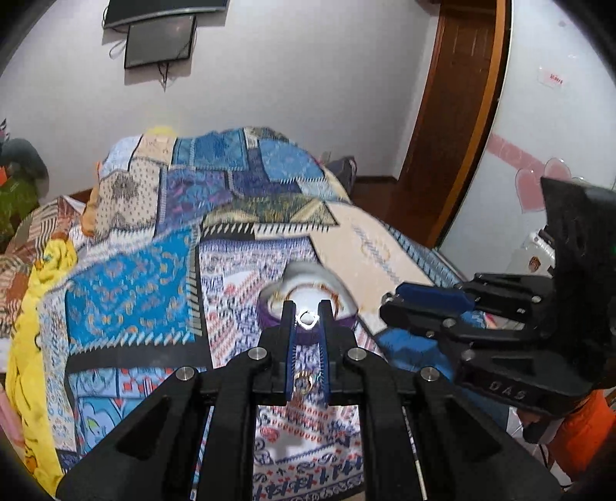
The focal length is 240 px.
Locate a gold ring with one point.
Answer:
(303, 383)

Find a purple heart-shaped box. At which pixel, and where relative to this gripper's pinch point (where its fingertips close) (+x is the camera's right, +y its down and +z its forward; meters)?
[269,316], offset (-0.036, 0.028, 0.080)

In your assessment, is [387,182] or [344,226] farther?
[387,182]

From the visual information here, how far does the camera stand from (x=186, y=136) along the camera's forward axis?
1.21 m

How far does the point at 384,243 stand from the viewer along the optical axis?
40.3 centimetres

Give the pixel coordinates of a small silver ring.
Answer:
(308, 326)

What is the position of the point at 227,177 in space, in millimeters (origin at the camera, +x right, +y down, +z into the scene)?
(-236, -208, 640)

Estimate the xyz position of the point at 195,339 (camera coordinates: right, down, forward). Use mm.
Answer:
(-114, 91, 206)

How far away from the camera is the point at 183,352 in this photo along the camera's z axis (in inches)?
7.42

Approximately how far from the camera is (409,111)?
177.2 cm

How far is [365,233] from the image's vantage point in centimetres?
41.9

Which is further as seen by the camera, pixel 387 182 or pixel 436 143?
pixel 387 182

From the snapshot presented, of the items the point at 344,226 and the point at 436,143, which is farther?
the point at 436,143

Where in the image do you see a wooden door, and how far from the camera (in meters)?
(442, 115), 1.481 meters

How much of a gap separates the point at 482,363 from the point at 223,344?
0.715 ft

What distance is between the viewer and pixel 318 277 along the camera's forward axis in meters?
0.27

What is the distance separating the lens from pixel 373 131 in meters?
1.79

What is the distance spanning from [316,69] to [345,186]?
871 mm

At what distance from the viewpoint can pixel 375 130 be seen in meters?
1.79

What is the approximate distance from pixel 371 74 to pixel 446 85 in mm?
658

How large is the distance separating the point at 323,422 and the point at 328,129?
1803 mm
